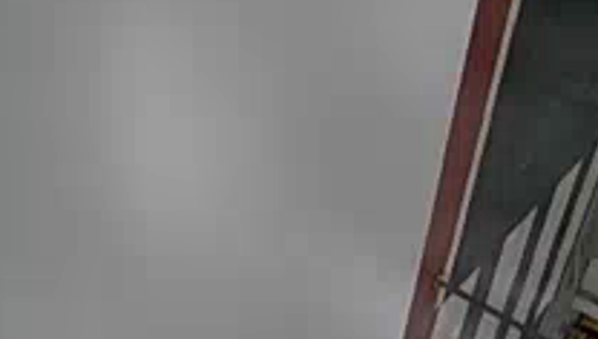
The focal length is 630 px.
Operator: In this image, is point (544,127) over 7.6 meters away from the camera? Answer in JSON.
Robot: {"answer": false}
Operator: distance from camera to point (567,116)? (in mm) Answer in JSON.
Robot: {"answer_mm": 4362}
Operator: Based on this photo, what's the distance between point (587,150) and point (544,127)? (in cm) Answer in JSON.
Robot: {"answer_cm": 146.2}
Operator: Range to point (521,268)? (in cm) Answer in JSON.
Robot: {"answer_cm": 510.1}
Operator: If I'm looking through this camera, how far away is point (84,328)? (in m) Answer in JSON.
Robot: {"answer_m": 0.301}
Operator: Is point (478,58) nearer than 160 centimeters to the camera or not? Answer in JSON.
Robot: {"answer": false}
